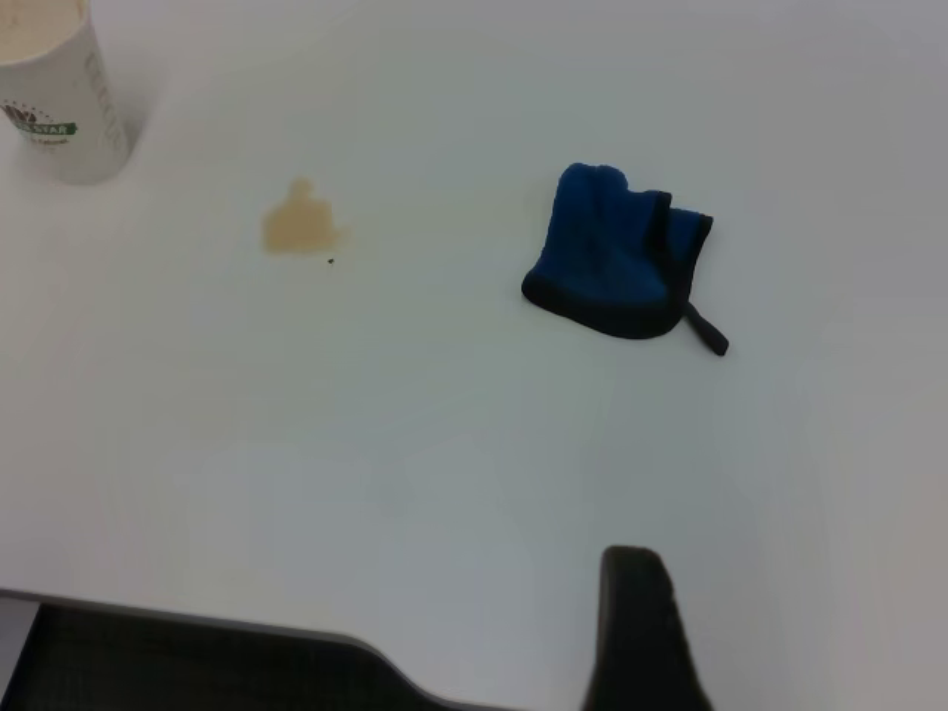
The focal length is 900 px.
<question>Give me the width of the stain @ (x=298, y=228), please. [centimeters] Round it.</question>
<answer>5 centimeters.</answer>
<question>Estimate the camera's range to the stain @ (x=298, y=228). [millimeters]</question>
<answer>618 millimeters.</answer>
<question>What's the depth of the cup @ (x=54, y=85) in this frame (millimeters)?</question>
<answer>562 millimeters.</answer>
